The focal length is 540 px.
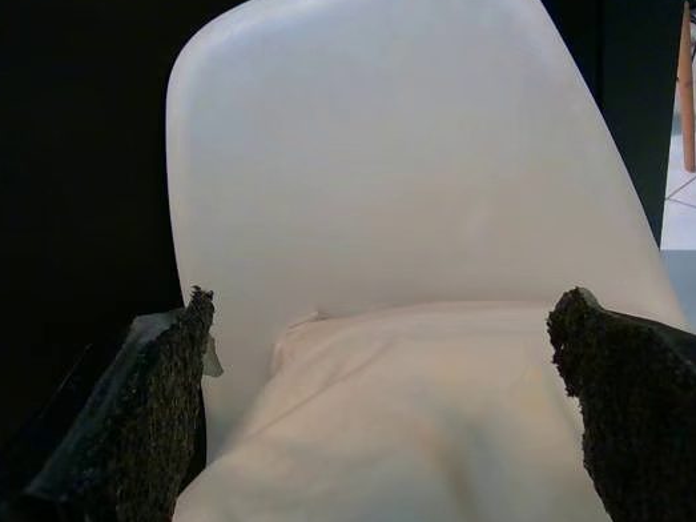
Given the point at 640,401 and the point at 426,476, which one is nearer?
the point at 640,401

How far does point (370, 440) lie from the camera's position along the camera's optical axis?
0.295m

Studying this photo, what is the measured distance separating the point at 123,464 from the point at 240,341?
1.343 ft

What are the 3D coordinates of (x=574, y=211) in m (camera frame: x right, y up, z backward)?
(0.160, 0.036, -0.390)

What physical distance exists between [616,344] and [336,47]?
1.113 ft

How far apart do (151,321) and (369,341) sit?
0.290 meters

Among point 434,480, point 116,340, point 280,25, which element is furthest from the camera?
point 280,25

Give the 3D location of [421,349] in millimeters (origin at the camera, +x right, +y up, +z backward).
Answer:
(46, -55, -343)

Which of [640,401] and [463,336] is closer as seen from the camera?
[640,401]

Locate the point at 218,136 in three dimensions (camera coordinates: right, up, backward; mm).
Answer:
(-97, 94, -405)

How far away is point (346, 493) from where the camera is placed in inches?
10.66

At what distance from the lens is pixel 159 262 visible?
0.457 metres

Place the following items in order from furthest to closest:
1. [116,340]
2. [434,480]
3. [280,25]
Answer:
1. [280,25]
2. [434,480]
3. [116,340]

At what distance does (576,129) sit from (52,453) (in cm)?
37.2

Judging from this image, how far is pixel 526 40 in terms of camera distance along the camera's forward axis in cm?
35.0

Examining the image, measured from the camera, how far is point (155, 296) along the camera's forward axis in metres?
0.468

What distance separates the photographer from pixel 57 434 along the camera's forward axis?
0.061 m

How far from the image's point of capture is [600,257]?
0.396 metres

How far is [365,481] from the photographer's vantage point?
27.4cm

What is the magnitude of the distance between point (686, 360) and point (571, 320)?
29 mm

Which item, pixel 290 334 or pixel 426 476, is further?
pixel 290 334

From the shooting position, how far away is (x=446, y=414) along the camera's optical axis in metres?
0.298

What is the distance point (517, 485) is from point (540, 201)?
0.210 meters
